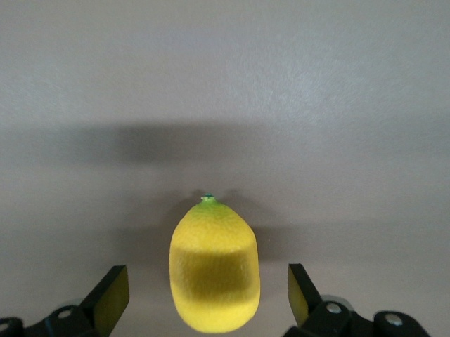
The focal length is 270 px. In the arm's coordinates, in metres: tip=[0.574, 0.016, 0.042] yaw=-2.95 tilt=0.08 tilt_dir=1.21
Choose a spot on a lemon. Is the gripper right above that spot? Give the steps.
Lemon: at (214, 267)
Going straight down, the gripper lands at: (208, 268)
Gap right in the image ≈ 0.005 m
Gap up in the image ≈ 0.009 m
Image right, in the arm's axes = (cos(yaw), sin(yaw)) = (cos(-2.95), sin(-2.95)) = (-0.982, -0.190)
Image up, in the arm's axes = (-sin(yaw), cos(yaw)) = (0.190, -0.982)
Move = gap right × image right + gap up × image up = 0.005 × (-0.982, -0.190) + 0.009 × (0.190, -0.982) = (-0.003, -0.010) m
New position = tip + move = (0.574, 0.016) + (-0.003, -0.010) = (0.571, 0.006) m
Distance to move = √((-0.003)² + (-0.010)²) = 0.010 m
Lined up (within 0.02 m)? 0.010 < 0.02, so yes
